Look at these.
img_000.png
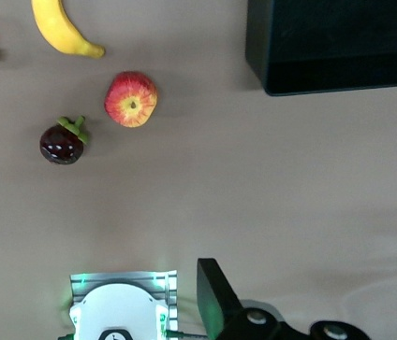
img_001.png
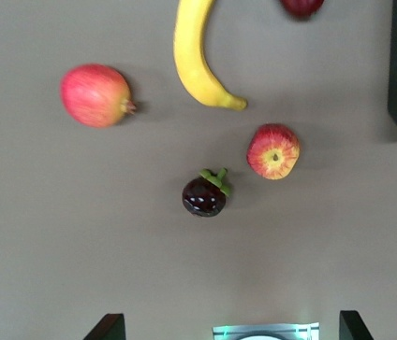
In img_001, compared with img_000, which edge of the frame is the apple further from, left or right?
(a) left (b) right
(a)
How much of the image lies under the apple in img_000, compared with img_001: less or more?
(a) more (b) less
(a)
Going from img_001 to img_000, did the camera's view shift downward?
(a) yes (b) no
(a)
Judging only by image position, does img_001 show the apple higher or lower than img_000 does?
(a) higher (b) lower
(b)
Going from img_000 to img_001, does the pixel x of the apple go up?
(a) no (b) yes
(b)
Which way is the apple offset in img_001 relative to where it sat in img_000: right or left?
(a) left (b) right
(b)
